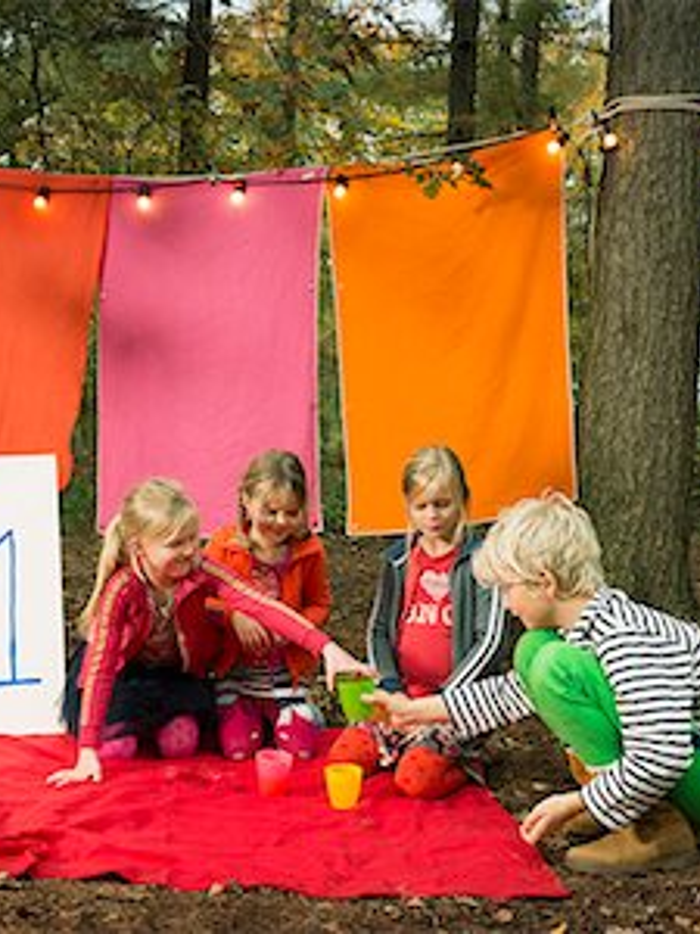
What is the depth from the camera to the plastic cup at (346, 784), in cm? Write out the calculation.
Edge pixels: (343, 762), (343, 811)
Actual size across the view ≈ 12.1 cm
Size in the image = 811 - 762 = 49 px
Focal length ≈ 1250 px
Distance from the camera = focal length × actual size / size in the image = 1250 × 12.1 / 49 = 308.7 cm
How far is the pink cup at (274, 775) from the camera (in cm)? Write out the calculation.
Edge pixels: (274, 749), (274, 795)
Actual size across the view ≈ 11.8 cm
Size in the image = 795 - 749 = 46 px
Distance from the camera = focal length × actual size / size in the image = 1250 × 11.8 / 46 = 320.7 cm
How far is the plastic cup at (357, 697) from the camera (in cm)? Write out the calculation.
Edge pixels: (354, 675), (354, 724)
Actual size across the view ≈ 13.2 cm
Size in the image = 724 - 675 = 49 px
Distance from the camera = focal length × actual size / size in the image = 1250 × 13.2 / 49 = 336.7 cm
